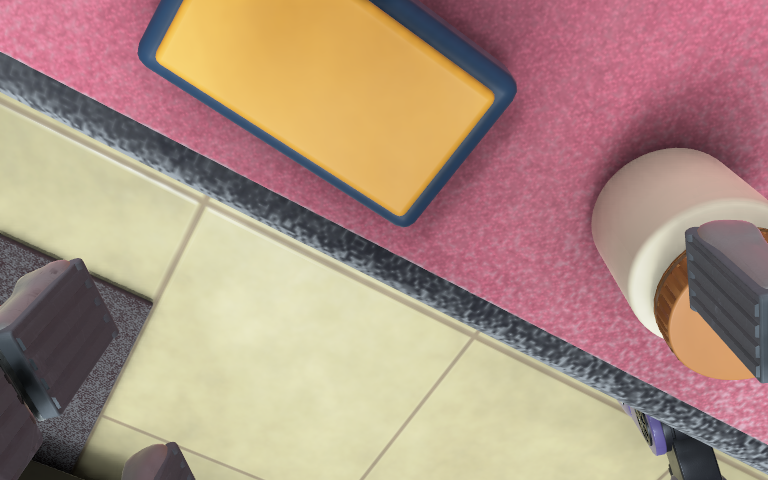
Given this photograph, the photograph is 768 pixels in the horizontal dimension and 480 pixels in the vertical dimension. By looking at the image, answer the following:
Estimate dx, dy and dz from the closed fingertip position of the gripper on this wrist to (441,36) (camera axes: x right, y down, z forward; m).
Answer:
(0.019, -0.107, 0.125)

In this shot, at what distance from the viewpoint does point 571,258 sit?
0.365 meters

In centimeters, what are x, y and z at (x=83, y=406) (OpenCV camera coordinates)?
(-65.4, 36.2, 142.6)

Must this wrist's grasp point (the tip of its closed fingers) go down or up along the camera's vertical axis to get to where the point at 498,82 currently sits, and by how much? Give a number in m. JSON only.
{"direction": "up", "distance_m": 0.090}

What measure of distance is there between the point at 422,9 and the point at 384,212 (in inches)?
3.70

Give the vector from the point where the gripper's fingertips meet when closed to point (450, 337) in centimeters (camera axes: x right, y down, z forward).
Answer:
(13.2, 18.0, 119.9)

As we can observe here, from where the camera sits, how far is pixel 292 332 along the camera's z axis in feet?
4.430

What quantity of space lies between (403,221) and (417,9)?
3.84 inches

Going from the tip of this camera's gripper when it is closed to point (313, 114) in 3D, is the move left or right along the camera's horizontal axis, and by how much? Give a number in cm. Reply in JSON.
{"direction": "left", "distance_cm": 3.6}

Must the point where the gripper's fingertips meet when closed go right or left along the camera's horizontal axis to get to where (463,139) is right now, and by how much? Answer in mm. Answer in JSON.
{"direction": "right", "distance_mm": 30}

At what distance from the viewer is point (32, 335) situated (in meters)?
0.122

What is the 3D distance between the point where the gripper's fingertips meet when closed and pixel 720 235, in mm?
70

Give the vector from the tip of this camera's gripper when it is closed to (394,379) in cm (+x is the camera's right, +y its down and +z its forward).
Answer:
(1.7, 27.8, 125.1)

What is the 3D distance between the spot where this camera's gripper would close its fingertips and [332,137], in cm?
15.4

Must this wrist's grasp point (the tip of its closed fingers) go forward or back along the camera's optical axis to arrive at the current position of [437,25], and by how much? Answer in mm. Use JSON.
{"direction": "forward", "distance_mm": 125}

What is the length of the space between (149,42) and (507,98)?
15.6 centimetres

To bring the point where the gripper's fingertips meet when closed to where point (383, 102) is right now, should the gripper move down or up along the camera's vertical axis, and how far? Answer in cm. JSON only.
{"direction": "up", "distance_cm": 8.0}

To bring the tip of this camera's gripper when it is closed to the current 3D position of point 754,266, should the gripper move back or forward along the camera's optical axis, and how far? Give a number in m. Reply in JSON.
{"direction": "back", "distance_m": 0.031}

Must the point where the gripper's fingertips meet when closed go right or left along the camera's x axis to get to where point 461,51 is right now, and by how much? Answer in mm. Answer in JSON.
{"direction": "right", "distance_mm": 28}

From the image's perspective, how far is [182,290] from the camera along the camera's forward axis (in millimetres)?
1306
